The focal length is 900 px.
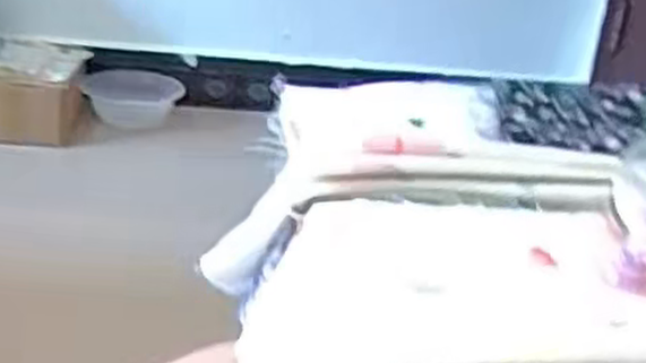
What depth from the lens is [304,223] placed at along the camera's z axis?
0.445 metres

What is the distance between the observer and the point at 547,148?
47.3cm

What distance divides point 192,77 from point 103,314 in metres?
0.775

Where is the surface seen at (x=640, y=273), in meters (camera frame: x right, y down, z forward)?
(0.139, 0.040, 0.386)

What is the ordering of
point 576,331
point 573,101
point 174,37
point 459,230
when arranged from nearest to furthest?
1. point 576,331
2. point 459,230
3. point 573,101
4. point 174,37

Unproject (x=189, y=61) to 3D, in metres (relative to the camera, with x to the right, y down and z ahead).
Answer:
(-0.304, -0.273, 2.104)

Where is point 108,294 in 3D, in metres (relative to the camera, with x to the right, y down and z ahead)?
(-0.356, 0.189, 1.520)

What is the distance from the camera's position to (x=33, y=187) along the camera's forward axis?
1.850m

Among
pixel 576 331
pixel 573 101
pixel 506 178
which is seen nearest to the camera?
pixel 576 331

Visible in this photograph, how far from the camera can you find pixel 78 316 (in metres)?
1.506

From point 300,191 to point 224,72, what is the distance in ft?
5.488

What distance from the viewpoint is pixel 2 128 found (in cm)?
196.6

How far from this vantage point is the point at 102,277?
1.528 meters

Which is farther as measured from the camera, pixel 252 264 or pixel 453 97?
pixel 453 97

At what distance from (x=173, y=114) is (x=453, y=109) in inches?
60.46

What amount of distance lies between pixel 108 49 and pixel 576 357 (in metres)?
1.825

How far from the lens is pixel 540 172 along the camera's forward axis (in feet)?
1.518

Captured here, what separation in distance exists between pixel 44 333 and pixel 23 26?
78.7 centimetres

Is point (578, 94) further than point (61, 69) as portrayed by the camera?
No

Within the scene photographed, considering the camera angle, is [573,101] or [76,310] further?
[76,310]

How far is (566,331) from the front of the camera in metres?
0.362

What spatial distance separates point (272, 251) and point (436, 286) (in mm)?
113

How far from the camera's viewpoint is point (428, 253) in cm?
39.4
